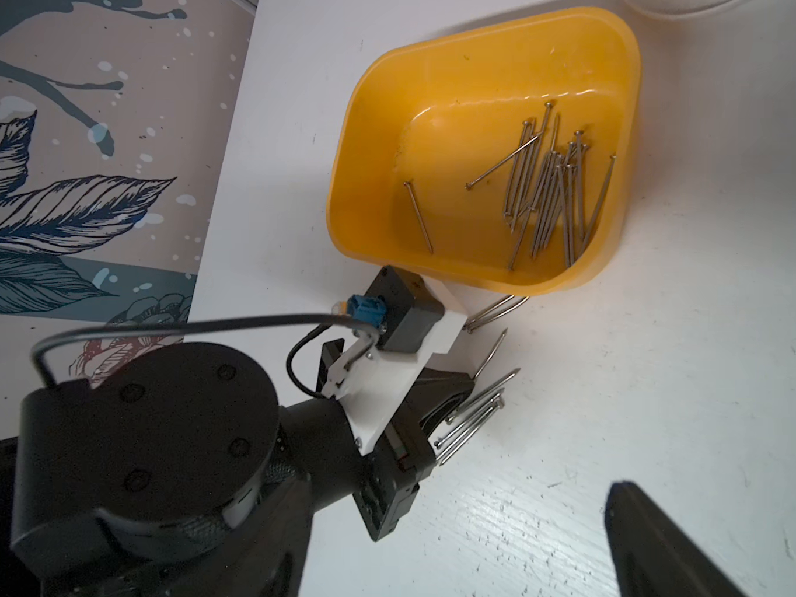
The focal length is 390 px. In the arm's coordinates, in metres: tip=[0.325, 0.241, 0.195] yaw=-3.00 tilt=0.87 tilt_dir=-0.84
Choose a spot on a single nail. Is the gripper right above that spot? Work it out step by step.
Single nail: at (419, 217)
Going straight down, the gripper lands at: (622, 425)
Offset right in the picture ~ -0.161 m
Offset up in the picture ~ 0.159 m
Picture right, in the arm's axes = (cos(yaw), sin(yaw)) = (cos(-3.00), sin(-3.00)) = (-0.990, -0.141)
Picture up, in the arm's axes = (-sin(yaw), cos(yaw)) = (0.141, -0.990)
Move = offset right * picture right + offset up * picture up = -0.161 * (-0.990, -0.141) + 0.159 * (0.141, -0.990) = (0.182, -0.135) m
New position = tip + move = (0.325, 0.241) + (0.182, -0.135) = (0.507, 0.106) m
Distance to move = sqrt(0.182**2 + (-0.135)**2) = 0.227 m
Lined up (within 0.02 m)? 0.227 >= 0.02, so no
